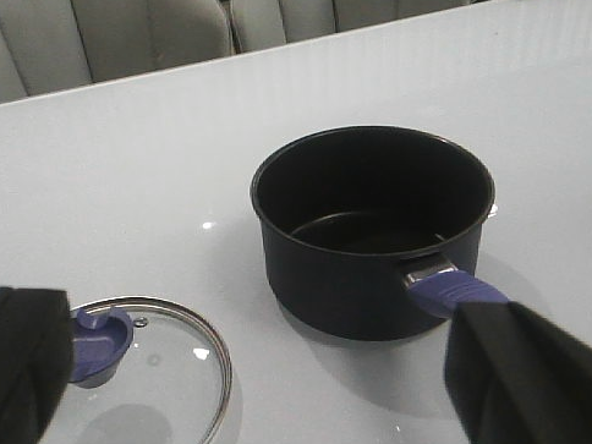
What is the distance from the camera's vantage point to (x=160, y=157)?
661mm

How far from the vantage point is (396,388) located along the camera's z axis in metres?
0.398

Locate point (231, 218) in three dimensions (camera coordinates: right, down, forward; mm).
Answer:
(-60, -3, 556)

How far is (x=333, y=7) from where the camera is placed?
1212mm

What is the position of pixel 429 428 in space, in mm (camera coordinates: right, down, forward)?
(80, 124, 373)

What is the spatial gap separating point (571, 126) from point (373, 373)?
40.3cm

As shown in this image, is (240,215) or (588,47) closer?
(240,215)

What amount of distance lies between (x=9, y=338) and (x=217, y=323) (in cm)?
37.1

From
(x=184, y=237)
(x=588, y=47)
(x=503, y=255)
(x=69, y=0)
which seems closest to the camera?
(x=503, y=255)

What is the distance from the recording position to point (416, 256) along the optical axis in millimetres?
366

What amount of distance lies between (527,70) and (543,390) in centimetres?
77.3

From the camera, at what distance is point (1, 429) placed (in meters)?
0.073

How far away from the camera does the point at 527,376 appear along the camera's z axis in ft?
0.284

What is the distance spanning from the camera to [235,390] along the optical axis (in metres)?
0.403

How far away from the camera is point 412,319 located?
0.408 metres

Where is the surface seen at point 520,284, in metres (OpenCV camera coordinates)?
(0.169, 0.047, 0.467)

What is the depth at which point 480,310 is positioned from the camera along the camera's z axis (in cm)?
10.1

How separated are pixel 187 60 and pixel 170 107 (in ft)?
1.129

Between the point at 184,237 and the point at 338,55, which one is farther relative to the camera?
the point at 338,55

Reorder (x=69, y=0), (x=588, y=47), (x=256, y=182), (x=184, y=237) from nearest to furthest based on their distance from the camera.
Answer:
(x=256, y=182)
(x=184, y=237)
(x=588, y=47)
(x=69, y=0)

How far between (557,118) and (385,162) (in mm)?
279

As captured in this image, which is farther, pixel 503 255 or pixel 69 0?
pixel 69 0

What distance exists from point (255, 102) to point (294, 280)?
401mm
